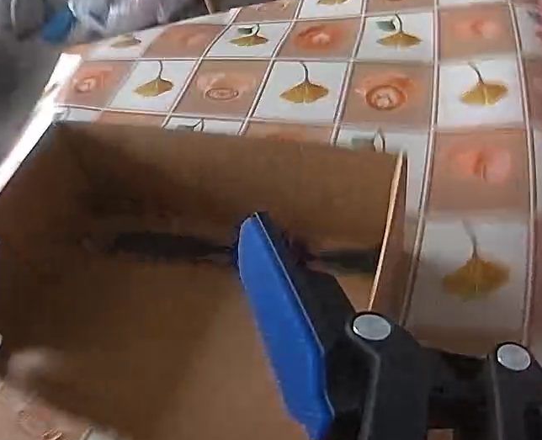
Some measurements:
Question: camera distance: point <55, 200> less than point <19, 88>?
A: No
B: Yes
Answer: B

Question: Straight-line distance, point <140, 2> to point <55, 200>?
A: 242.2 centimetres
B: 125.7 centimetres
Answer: B

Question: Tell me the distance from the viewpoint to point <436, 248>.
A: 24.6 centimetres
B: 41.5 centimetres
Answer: B

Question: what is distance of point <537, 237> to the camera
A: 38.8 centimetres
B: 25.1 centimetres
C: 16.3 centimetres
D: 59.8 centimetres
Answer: A

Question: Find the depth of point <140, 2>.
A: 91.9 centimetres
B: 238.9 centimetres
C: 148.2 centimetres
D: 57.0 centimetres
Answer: C

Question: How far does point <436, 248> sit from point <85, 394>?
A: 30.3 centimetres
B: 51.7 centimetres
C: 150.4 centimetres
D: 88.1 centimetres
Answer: A

